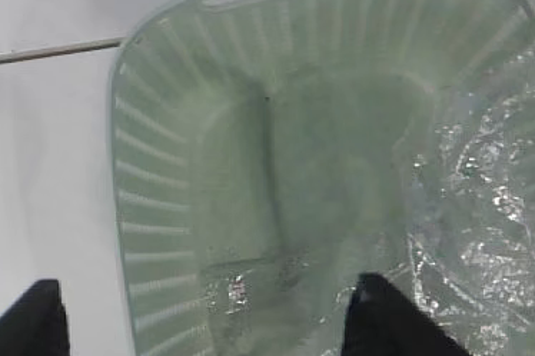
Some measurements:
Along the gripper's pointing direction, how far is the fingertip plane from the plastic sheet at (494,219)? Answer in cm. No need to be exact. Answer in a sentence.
Measured along the approach axis, the fingertips are short of the plastic sheet by 15cm.
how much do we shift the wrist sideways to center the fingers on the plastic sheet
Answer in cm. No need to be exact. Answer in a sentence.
The sideways correction needed to align the end effector with the plastic sheet is 12cm to the right.
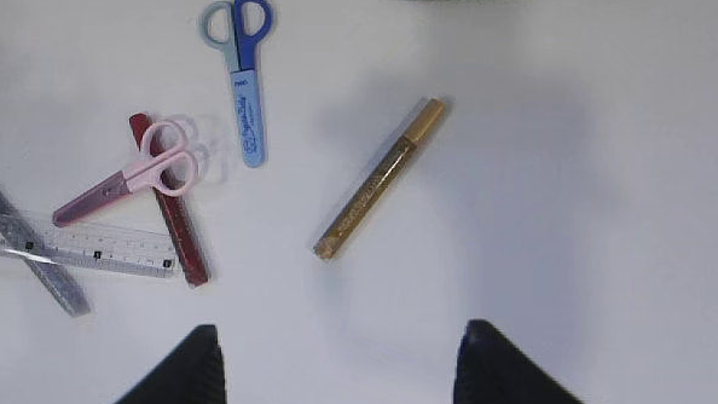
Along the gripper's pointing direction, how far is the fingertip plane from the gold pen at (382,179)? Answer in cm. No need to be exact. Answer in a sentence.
Measured along the approach axis, the fingertips are short of the gold pen at (382,179) by 27cm.
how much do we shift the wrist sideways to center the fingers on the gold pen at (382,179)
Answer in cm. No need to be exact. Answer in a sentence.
The sideways correction needed to align the end effector with the gold pen at (382,179) is 4cm to the right.
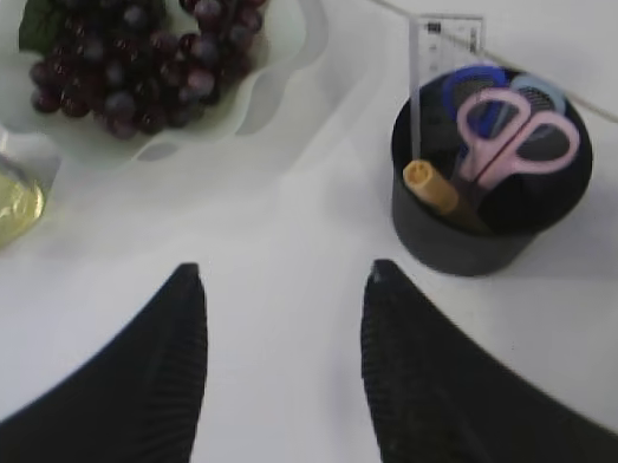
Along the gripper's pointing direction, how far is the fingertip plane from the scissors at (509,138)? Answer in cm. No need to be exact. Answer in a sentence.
Measured along the approach axis, the fingertips are short of the scissors at (509,138) by 13cm.
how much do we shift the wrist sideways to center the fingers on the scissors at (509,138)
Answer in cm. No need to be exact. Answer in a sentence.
The sideways correction needed to align the end effector with the scissors at (509,138) is 10cm to the right.
